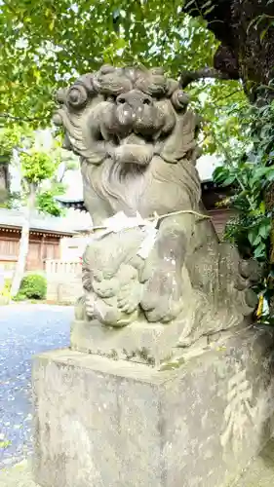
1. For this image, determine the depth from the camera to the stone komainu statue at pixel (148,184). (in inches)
70.7 in.
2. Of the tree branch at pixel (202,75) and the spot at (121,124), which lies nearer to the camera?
The spot at (121,124).
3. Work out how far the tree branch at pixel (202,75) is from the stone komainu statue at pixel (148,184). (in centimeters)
182.8 cm.
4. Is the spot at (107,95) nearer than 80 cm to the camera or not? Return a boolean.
False
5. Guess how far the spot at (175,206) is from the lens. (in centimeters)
181.3 cm.
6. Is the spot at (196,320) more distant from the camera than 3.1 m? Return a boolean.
False
